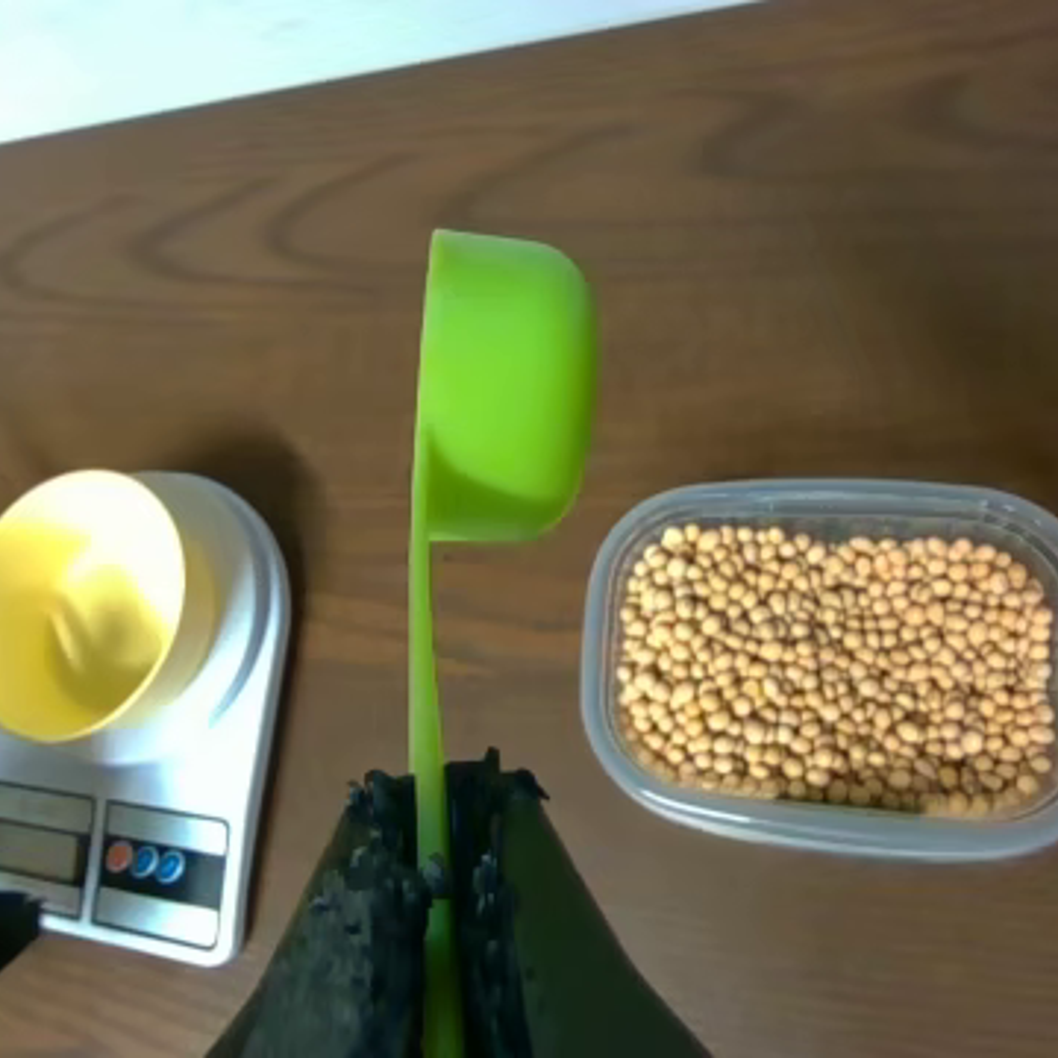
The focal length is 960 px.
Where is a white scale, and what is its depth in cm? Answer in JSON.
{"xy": [116, 812], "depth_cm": 44.0}
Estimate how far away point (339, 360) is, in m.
0.50
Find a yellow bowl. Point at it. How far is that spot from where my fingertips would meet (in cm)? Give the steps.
Where the fingertips would meet: at (408, 873), depth: about 9.5 cm
Yellow bowl: at (83, 606), depth: about 45.4 cm
Ahead = object depth - fingertip depth = 45.4 - 9.5 = 35.9 cm
Right of the fingertips: about -15.6 cm
Down from the fingertips: about 0.5 cm
Total distance = sqrt(ahead^2 + right^2 + down^2) = sqrt(35.9^2 + (-15.6)^2 + 0.5^2) = 39.1 cm
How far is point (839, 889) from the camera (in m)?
0.35
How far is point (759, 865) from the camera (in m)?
0.36
